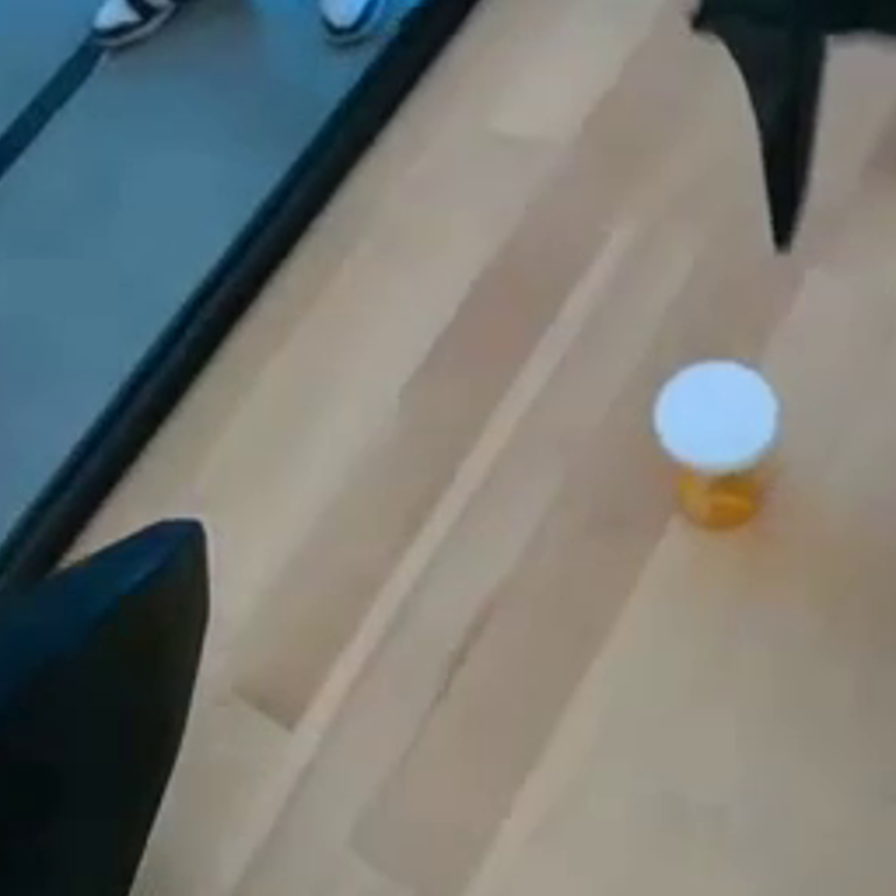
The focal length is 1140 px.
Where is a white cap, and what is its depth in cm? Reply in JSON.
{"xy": [715, 400], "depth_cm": 42.7}
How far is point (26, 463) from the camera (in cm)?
163.7
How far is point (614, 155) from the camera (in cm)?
58.0
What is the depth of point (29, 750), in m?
0.077
